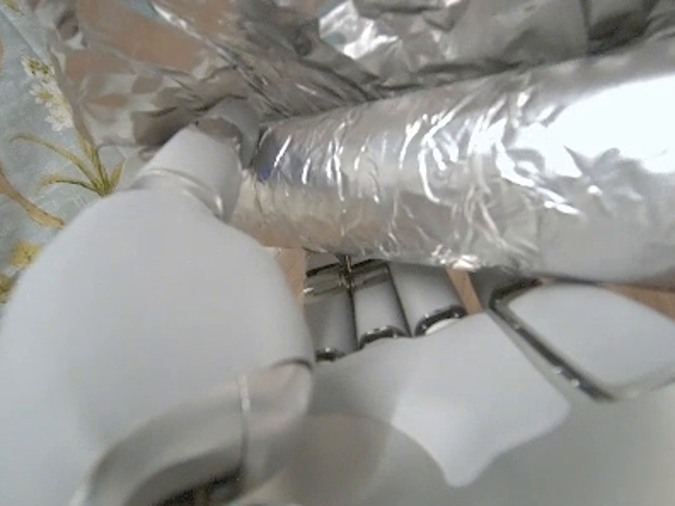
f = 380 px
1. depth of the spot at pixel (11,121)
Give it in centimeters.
Roughly 40 cm from the viewpoint.
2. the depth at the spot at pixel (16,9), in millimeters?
About 436 mm from the camera.
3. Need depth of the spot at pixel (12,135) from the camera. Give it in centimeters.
The camera is 39 cm from the spot at pixel (12,135).
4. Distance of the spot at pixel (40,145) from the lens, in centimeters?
Looks like 41 cm.
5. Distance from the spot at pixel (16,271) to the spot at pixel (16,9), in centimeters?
Around 30 cm.
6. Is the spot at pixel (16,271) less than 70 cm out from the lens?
Yep
